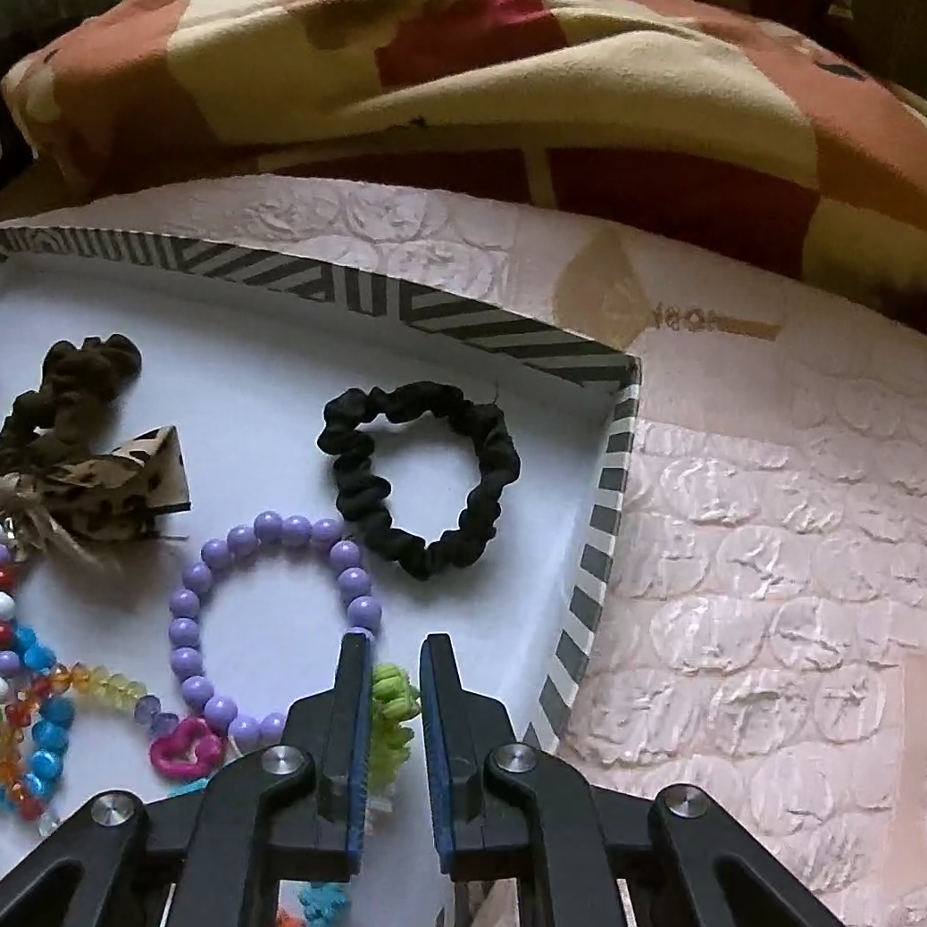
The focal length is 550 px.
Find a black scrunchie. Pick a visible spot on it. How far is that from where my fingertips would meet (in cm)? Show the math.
Where the fingertips would meet: pixel (390, 661), depth ≈ 12.9 cm
Black scrunchie: pixel (362, 493), depth ≈ 16.1 cm
Ahead = object depth - fingertip depth = 16.1 - 12.9 = 3.2 cm
Right of the fingertips ≈ -0.8 cm
Down from the fingertips ≈ -4.1 cm
Distance = √(ahead² + right² + down²) = √(3.2² + (-0.8)² + (-4.1)²) = 5.3 cm
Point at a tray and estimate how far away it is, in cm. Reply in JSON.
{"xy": [247, 339], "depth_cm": 20.2}
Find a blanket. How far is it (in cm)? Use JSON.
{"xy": [689, 118], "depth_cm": 15.5}
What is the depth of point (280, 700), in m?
0.144
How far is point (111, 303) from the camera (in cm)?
22.0
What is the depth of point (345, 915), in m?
0.115
